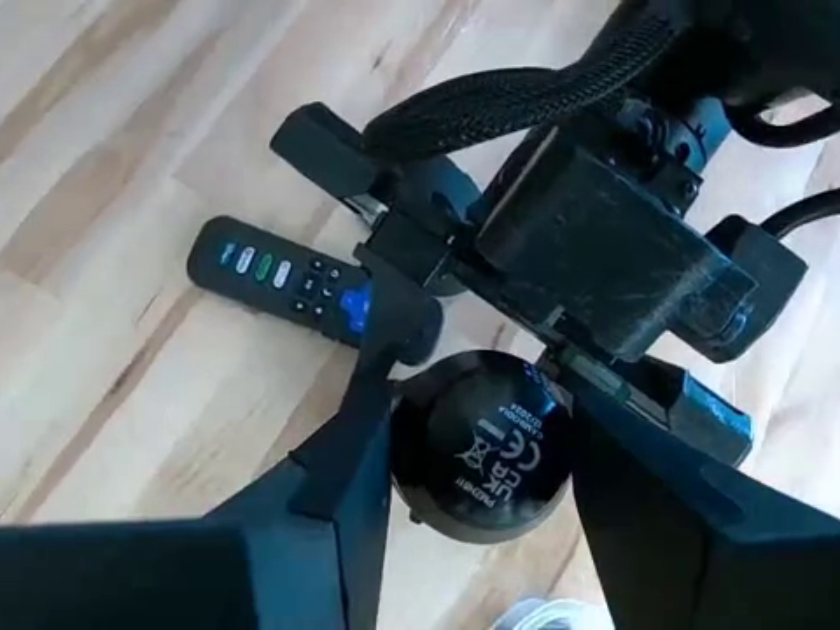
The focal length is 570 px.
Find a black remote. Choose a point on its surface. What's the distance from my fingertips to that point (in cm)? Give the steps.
Where the fingertips would meet: at (494, 411), depth ≈ 10.9 cm
Black remote: at (254, 268), depth ≈ 29.5 cm
Forward = object depth - fingertip depth = 29.5 - 10.9 = 18.6 cm
Right of the fingertips ≈ -10.7 cm
Down from the fingertips ≈ -4.3 cm
Straight-line distance = √(forward² + right² + down²) = √(18.6² + (-10.7)² + (-4.3)²) = 21.9 cm
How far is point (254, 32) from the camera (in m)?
0.34
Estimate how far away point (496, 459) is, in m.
0.10
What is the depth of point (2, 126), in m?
0.30
